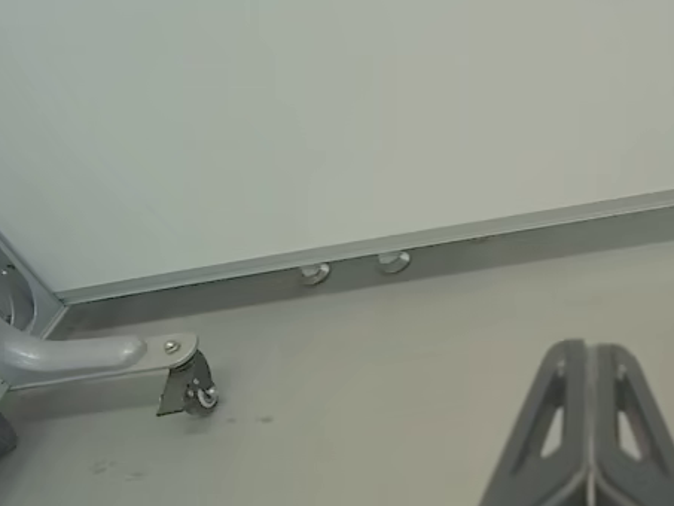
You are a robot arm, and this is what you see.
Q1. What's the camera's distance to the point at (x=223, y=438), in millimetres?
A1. 773 millimetres

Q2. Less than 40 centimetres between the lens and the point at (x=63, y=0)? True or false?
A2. false

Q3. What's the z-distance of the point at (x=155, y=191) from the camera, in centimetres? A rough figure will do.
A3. 83 centimetres

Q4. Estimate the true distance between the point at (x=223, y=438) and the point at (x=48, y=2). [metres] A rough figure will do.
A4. 0.42 metres

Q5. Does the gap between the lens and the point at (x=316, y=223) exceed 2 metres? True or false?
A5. false

